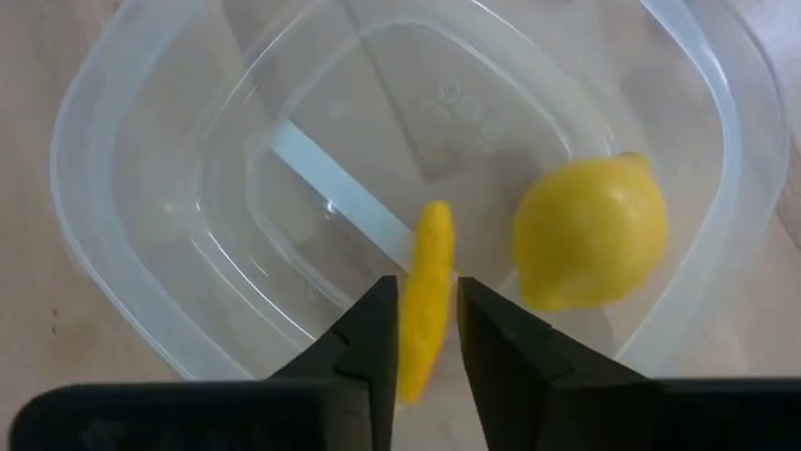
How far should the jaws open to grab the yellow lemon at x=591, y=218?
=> 0.044 m.
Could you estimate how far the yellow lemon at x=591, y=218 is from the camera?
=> 0.113 m.
